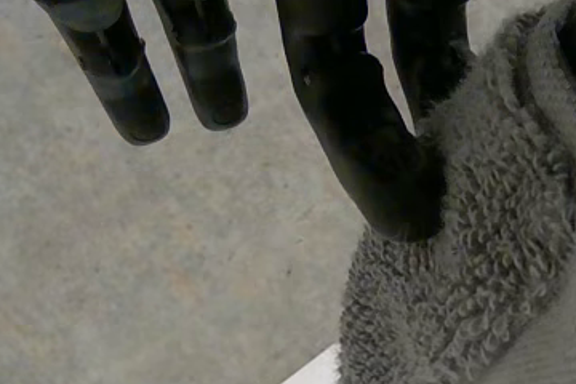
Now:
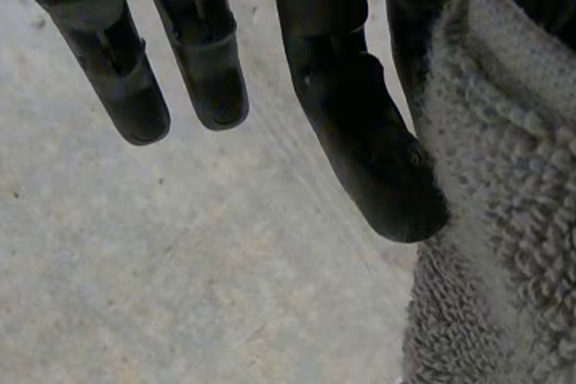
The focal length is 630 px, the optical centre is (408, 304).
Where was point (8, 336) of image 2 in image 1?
[93, 198]
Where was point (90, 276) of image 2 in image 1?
[161, 150]
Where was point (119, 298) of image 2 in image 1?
[185, 172]
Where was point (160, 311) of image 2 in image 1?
[221, 187]
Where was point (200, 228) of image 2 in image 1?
[260, 113]
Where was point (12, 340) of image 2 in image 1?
[96, 201]
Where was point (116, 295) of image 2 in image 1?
[183, 169]
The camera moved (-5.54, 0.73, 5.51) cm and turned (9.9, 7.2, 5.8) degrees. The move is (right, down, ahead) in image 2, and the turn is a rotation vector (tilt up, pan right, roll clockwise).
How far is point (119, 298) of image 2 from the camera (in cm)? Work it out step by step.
Match in image 1: (185, 172)
Lens distortion: small
Corrected for the turn = (185, 172) rotated by (-9.9, -7.2, -5.8) degrees = (89, 307)
Parallax in x = 89 − 119 = -30 px
Pixels from centre = 89 − 408 = -319 px
Depth = (focal length × move right − pixels from centre × move ahead) / parallax = (630 × (-5.54) − (-319) × 5.51) / (-30) = (-3490.2 − (-1757.69)) / (-30) = -1732.51 / (-30) = 57.8 cm
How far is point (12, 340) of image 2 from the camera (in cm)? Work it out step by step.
Match in image 1: (96, 201)
Lens distortion: small
Corrected for the turn = (96, 201) rotated by (-9.9, -7.2, -5.8) degrees = (-10, 345)
Parallax in x = -10 − 12 = -22 px
Pixels from centre = -10 − 408 = -418 px
Depth = (focal length × move right − pixels from centre × move ahead) / parallax = (630 × (-5.54) − (-418) × 5.51) / (-22) = (-3490.2 − (-2303.18)) / (-22) = -1187.02 / (-22) = 54.0 cm
